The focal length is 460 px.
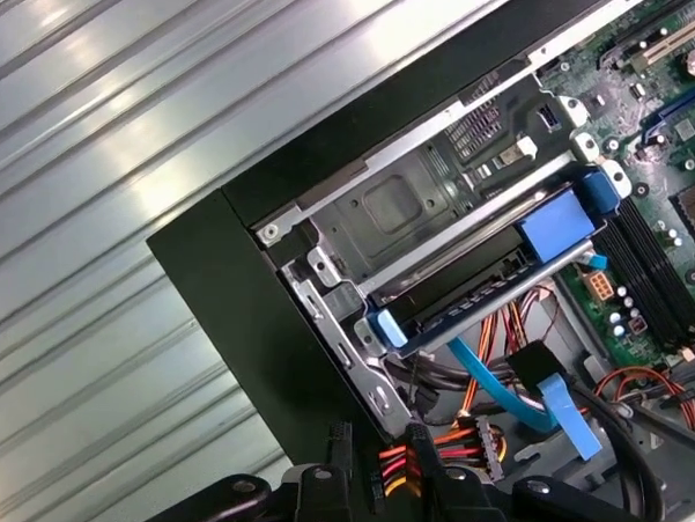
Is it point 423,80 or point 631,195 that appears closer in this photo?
point 423,80

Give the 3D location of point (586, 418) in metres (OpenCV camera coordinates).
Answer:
(0.154, 0.101, 0.289)

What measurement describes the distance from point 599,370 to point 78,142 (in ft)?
1.42

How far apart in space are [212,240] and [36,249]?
0.26 m

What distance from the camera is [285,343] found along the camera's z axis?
0.18 metres

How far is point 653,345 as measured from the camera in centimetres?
33.3

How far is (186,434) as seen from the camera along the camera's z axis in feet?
1.16

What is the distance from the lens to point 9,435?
1.154ft

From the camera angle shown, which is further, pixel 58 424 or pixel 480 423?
pixel 58 424

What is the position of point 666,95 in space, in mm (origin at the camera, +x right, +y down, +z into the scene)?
(234, -121, 331)

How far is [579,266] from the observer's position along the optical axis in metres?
0.32

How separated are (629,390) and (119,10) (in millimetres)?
478

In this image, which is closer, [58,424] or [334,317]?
[334,317]

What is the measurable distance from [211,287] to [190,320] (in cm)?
19.3

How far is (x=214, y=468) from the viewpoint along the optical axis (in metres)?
0.35

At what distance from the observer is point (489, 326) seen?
0.28 meters

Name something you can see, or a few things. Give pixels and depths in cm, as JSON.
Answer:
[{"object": "disk", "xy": [466, 285], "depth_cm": 19.5}]

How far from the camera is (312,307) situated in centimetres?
18.1
